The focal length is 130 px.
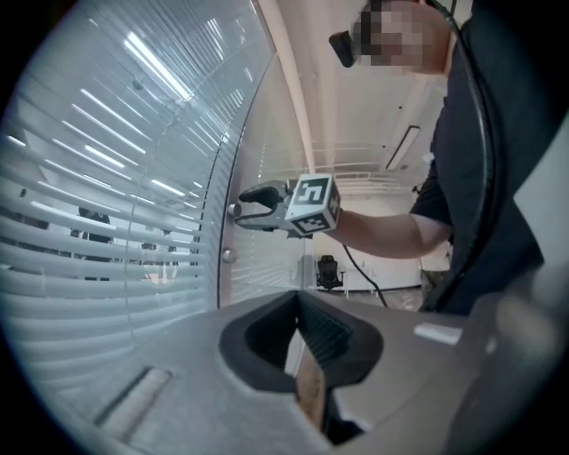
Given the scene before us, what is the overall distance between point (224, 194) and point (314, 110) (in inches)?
105.08

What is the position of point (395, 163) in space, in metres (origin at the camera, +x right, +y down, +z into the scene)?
(2.091, -1.218, 2.089)

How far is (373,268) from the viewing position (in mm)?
3067

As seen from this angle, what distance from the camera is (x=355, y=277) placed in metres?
3.036

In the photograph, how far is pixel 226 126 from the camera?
27.6cm

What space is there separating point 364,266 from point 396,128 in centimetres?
326.8

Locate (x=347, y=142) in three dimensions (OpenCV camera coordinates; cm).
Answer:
(129.2, -182.0, 255.4)

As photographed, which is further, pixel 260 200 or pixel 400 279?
pixel 400 279

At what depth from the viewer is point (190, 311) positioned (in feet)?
0.606

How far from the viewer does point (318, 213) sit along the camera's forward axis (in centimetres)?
17.8

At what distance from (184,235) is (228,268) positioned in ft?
0.378

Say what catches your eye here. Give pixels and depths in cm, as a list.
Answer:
- office chair (329, 267): 291.3 cm

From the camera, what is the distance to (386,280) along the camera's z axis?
2.912 m

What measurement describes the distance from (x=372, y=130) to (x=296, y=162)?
2346mm

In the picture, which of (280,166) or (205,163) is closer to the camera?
(205,163)

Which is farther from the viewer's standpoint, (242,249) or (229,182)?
(242,249)

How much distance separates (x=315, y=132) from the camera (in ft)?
8.027

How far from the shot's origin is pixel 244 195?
0.285 meters
